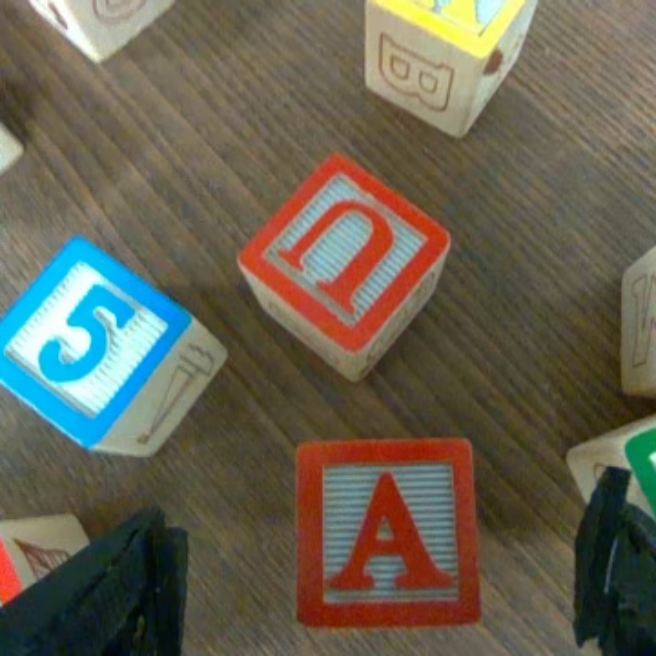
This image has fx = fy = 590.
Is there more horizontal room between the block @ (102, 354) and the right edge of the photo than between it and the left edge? Yes
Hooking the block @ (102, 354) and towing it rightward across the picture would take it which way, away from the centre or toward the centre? Toward the centre
